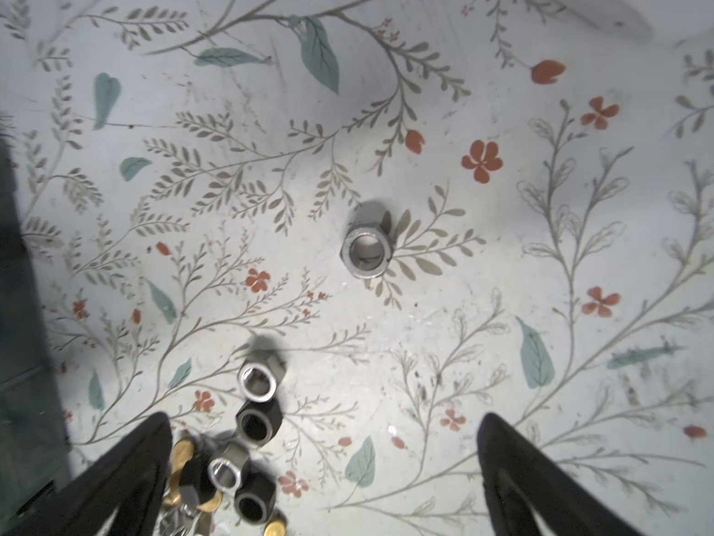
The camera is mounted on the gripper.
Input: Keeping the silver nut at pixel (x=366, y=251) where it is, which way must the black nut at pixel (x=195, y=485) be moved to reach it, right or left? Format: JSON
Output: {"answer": "right"}
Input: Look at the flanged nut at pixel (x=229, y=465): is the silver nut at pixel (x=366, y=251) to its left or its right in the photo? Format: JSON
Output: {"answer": "right"}
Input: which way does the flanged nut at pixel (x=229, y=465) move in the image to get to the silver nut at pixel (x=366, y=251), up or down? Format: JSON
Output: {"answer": "up"}
